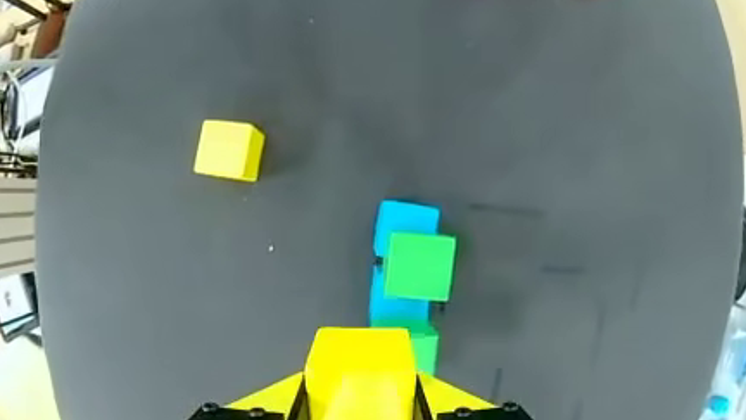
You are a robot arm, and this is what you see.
Input: Quick check: width of the green cube seen at (420, 267)?
Output: 3.2 cm
Input: Which has the lower depth value, the green cube seen at (420, 267) or the blue cube seen at (406, 220)?
Output: the green cube
Input: How far away does the yellow cube seen at (363, 389) sit from the point where this was shot?
Output: 9.3 cm
